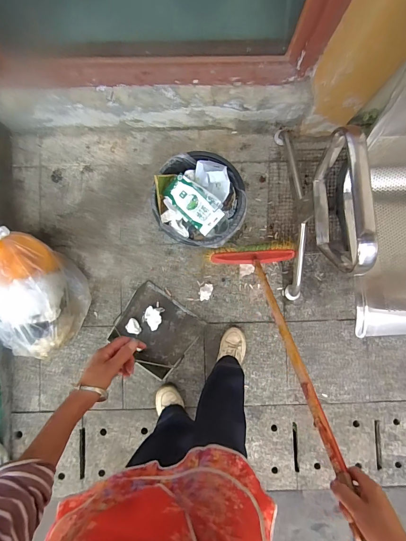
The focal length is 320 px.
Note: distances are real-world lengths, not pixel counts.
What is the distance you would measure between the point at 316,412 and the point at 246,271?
639mm

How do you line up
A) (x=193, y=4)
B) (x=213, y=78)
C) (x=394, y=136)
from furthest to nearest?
(x=193, y=4)
(x=213, y=78)
(x=394, y=136)

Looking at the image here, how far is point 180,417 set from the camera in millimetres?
1045

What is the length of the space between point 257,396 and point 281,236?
1.891 ft

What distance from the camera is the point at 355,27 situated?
69.4 centimetres

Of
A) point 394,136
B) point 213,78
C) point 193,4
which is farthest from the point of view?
point 193,4

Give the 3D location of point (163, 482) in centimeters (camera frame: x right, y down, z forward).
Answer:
(-8.0, 42.7, 64.5)

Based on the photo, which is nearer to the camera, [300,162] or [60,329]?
[60,329]

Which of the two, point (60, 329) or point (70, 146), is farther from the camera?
point (70, 146)

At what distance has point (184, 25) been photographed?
3.563 ft

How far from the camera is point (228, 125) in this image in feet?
3.731

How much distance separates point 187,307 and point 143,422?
42.7 centimetres

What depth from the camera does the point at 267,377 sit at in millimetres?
1132

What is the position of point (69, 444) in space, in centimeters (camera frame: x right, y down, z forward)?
(-45.2, 59.0, 108.7)

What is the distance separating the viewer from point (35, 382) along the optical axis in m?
1.103

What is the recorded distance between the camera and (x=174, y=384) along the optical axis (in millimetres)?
1121

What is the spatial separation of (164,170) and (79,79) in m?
0.398

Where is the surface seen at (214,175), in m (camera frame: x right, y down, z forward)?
(0.030, -0.258, 0.870)

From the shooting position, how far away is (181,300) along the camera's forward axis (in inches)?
44.85

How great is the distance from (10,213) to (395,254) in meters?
1.188

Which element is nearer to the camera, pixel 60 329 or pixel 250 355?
pixel 60 329

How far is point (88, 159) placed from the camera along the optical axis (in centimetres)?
114.3

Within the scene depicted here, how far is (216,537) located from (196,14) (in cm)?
139.8
